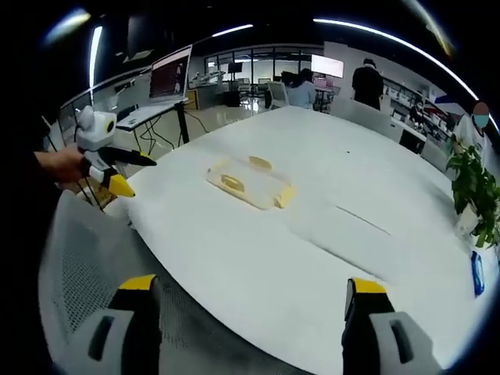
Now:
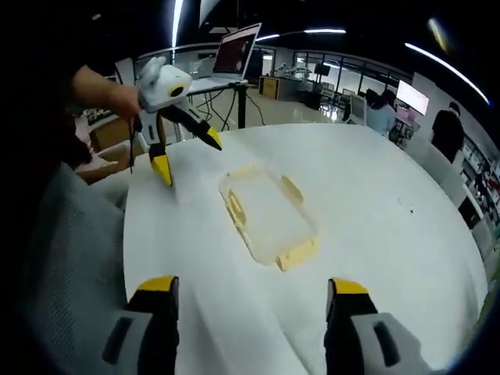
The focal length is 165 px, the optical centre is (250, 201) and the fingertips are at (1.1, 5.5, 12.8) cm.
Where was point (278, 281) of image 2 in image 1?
[283, 215]
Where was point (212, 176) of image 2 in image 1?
[197, 175]
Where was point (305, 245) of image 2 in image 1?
[286, 189]
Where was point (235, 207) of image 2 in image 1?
[232, 182]
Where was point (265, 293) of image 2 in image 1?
[280, 224]
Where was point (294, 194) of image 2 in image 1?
[262, 165]
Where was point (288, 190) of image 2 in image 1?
[257, 165]
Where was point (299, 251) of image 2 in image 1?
[285, 193]
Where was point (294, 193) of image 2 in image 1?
[263, 165]
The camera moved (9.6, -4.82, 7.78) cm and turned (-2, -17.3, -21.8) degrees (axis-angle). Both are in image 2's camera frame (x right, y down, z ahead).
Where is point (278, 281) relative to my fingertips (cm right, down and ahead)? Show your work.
In image 1: (283, 215)
Lens distortion: small
Without the rotation = (283, 215) rotated by (2, 17.3, 21.8) degrees = (331, 233)
Disparity in x = 331 − 278 = 53 px
Pixels from centre = 331 − 250 = 81 px
Depth = (focal length × move right − pixels from centre × move ahead) / disparity = (165 × 9.6 − 81 × 7.78) / 53 = (1584 − 630.18) / 53 = 953.82 / 53 = 18.0 cm
Right of the camera ≈ 3.3 cm
Down from the camera ≈ 9.7 cm
From the fingertips = (right, down, depth) − fingertips = (3.3, 9.7, 18.0) − (1.1, 5.5, 12.8) = (2.2, 4.2, 5.2) cm
If I closed now, would that point be between the fingertips? no
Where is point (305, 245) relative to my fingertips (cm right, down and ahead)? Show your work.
In image 1: (286, 189)
Lens distortion: small
Without the rotation = (286, 189) rotated by (2, 17.3, 21.8) degrees = (346, 208)
Disparity in x = 346 − 305 = 41 px
Pixels from centre = 346 − 250 = 96 px
Depth = (focal length × move right − pixels from centre × move ahead) / disparity = (165 × 9.6 − 96 × 7.78) / 41 = (1584 − 746.88) / 41 = 837.12 / 41 = 20.4 cm
Right of the camera ≈ 7.1 cm
Down from the camera ≈ 5.7 cm
From the fingertips = (right, down, depth) − fingertips = (7.1, 5.7, 20.4) − (1.1, 5.5, 12.8) = (6.0, 0.2, 7.6) cm
If I closed now, would that point be between the fingertips? no
